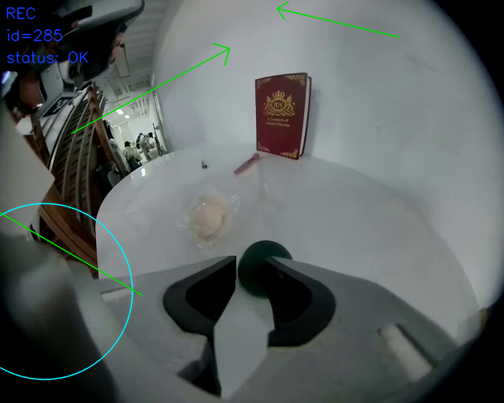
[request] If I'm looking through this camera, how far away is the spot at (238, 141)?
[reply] Roughly 57.9 centimeters.
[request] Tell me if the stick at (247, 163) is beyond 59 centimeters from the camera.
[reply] No.
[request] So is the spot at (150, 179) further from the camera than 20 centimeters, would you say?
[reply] Yes.
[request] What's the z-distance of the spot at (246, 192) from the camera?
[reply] Roughly 21.8 centimeters.
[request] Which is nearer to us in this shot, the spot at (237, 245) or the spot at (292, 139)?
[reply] The spot at (237, 245).
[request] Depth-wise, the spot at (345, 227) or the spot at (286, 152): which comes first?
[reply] The spot at (345, 227).
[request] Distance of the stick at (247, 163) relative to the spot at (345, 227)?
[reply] Roughly 25.0 centimeters.
